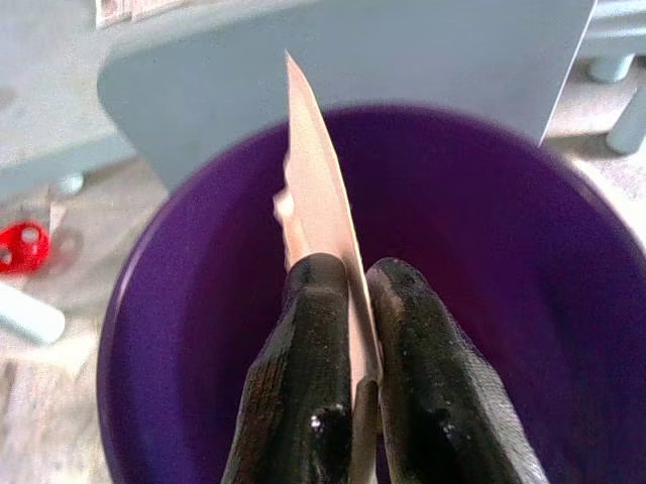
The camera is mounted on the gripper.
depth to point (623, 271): 7.8 in
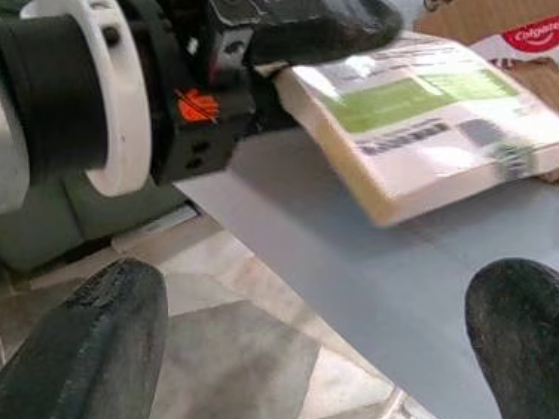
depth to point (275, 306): 43.7 in
